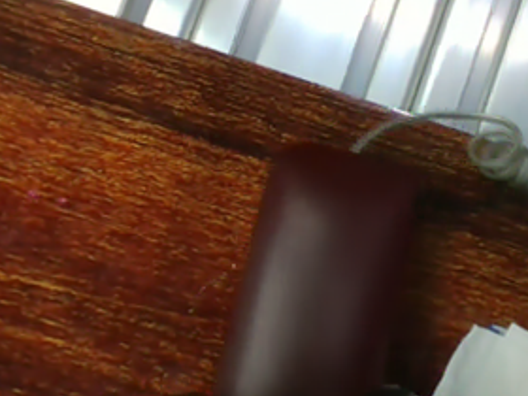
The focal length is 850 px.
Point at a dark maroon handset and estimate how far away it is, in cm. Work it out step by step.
Position in the image: (302, 364)
Edge pixels: (244, 281), (392, 313)
Apparent size = √((392 − 244)² + (313 − 281)²) = 151 px
Physical size ≈ 4.6 cm
Depth = focal length × physical size / apparent size = 850 × 4.6 / 151 = 25.9 cm
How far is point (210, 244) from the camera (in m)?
0.277
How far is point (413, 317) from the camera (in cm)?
27.9
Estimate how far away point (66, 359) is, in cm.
27.2
